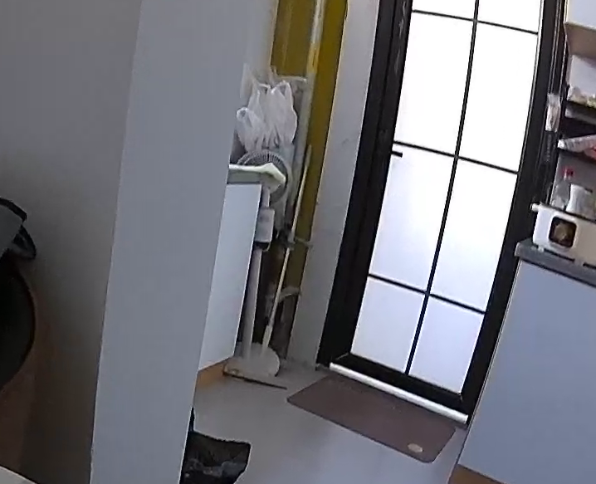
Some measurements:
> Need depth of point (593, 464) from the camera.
That's 1.60 m.
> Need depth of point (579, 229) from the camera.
That's 1.66 m.
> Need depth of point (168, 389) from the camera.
That's 0.94 m.
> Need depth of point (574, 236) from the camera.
That's 1.66 m.
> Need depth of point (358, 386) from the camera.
That's 2.46 m.
